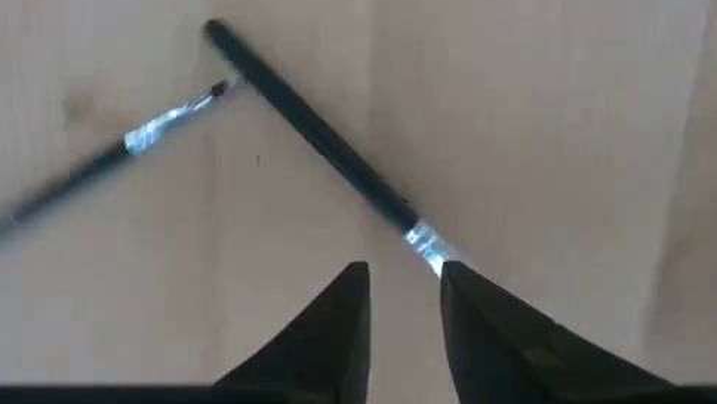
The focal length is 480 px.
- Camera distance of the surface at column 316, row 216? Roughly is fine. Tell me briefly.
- Around 6 inches.
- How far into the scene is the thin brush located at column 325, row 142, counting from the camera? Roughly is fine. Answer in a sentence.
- That's 6 inches.
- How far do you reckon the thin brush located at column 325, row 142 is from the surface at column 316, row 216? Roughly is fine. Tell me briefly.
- Roughly 1 inch.
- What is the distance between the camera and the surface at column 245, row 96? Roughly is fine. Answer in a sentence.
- It's about 6 inches away.
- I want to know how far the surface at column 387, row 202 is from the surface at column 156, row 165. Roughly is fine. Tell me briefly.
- Best guess: 3 inches.
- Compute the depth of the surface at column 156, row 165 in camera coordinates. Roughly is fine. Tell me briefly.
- Somewhere near 6 inches.
